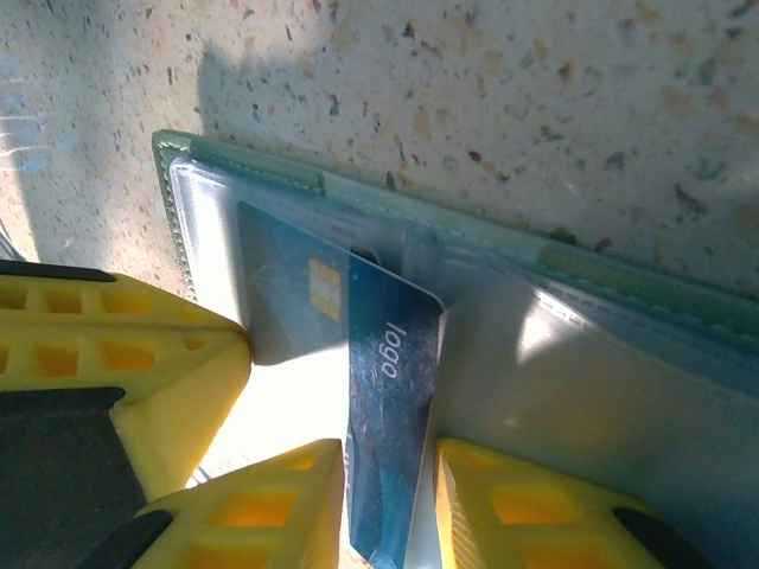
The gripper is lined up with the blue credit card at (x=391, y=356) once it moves 0.1 centimeters to the right and 2.2 centimeters up.
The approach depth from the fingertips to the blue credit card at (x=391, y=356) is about 0.5 centimeters.
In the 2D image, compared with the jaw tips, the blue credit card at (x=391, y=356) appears higher.
